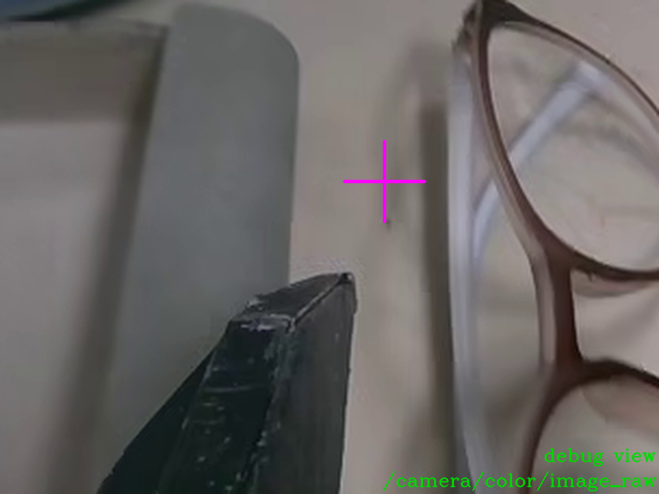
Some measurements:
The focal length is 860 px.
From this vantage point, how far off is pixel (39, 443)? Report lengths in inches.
Looks like 5.2 in.
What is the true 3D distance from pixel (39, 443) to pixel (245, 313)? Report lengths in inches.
Somewhere around 2.2 in.
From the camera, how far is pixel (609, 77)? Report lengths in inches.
Its depth is about 6.0 in.
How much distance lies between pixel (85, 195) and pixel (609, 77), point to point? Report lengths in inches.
They're about 3.7 in apart.
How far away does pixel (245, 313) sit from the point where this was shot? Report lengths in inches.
Close to 3.7 in.
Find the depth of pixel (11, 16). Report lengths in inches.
Close to 6.6 in.
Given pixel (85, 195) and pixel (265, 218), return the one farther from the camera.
pixel (85, 195)
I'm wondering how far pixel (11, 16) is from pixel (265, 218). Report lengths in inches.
2.9 in
